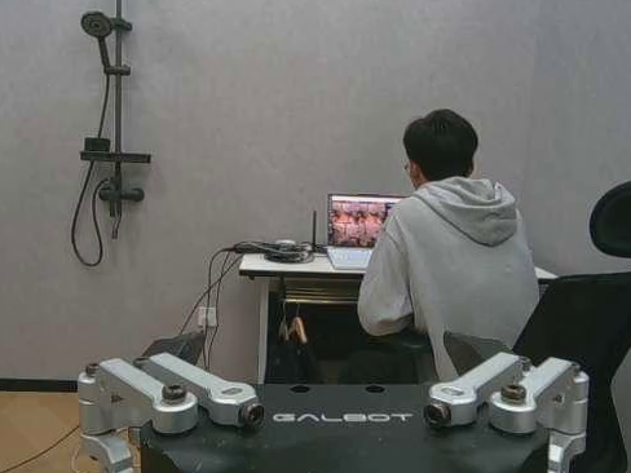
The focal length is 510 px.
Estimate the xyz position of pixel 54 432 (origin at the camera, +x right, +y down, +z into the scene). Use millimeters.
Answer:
(-1059, 797, 2035)

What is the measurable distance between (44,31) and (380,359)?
1.922 metres

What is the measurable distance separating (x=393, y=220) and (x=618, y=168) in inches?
37.21

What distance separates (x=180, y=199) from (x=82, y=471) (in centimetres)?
113.1

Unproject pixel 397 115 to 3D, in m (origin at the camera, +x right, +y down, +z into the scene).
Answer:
(0.367, -0.543, 2.271)

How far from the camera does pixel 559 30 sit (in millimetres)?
2082

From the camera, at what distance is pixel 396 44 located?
2220 mm

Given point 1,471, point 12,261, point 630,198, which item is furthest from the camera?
point 12,261

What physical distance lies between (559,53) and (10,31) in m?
2.300

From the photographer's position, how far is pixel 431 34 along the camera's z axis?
2224 mm

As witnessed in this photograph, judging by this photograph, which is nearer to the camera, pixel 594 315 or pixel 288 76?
pixel 594 315

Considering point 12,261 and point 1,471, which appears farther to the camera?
point 12,261

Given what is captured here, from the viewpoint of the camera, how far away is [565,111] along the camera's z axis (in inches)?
79.73

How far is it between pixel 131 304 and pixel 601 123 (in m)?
2.059

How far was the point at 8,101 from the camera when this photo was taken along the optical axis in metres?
2.132

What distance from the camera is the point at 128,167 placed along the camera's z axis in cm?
221.8

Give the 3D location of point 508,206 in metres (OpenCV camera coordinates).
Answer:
(0.474, -0.075, 1.254)

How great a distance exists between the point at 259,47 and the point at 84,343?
156.8cm

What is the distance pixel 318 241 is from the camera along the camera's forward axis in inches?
91.63

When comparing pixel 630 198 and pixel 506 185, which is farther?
pixel 506 185

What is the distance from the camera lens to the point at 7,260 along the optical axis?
2242 millimetres

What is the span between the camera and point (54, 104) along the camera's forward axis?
214.9cm

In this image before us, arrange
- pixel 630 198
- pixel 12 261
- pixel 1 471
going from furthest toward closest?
pixel 12 261
pixel 1 471
pixel 630 198
